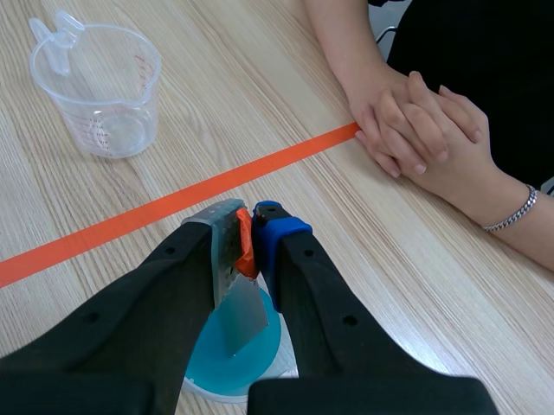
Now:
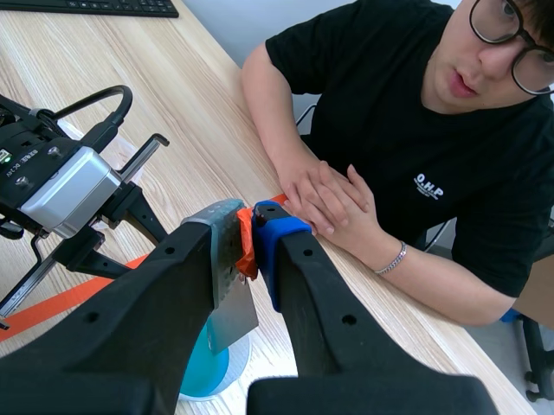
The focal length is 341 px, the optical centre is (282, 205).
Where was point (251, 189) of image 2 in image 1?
[313, 116]
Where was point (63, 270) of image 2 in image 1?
[69, 208]
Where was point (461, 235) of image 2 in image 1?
out of view
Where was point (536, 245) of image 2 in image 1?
out of view
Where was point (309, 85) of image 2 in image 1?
out of view
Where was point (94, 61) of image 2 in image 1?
out of view
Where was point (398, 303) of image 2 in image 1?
[517, 270]
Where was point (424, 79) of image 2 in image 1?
out of view
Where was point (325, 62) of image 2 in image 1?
out of view
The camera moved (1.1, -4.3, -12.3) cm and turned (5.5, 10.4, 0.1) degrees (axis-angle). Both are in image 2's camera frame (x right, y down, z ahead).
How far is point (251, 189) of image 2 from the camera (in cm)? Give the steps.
In image 1: (313, 116)
Lens distortion: small
With the camera's turn undone = (313, 116) rotated by (-5.5, -10.4, -0.1) degrees = (251, 150)
Shift in y = 150 − 189 = -39 px
Pixels from centre = 150 − 205 = -55 px
Depth = (focal length × move down − pixels from centre × move ahead) ÷ shift = (341 × (-4.3) − (-55) × (-12.3)) ÷ (-39) = (-1466.3 − 676.5) ÷ (-39) = -2142.8 ÷ (-39) = 54.9 cm
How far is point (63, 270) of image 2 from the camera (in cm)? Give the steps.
In image 1: (69, 208)
Lens distortion: small
With the camera's turn undone = (69, 208) rotated by (-5.5, -10.4, -0.1) degrees = (-31, 244)
Shift in x = -31 − 63 = -94 px
Pixels from centre = -31 − 282 = -313 px
Depth = (focal length × move right − pixels from centre × move ahead) ÷ shift = (341 × 1.1 − (-313) × (-12.3)) ÷ (-94) = (375.1 − 3849.9) ÷ (-94) = -3474.8 ÷ (-94) = 37.0 cm
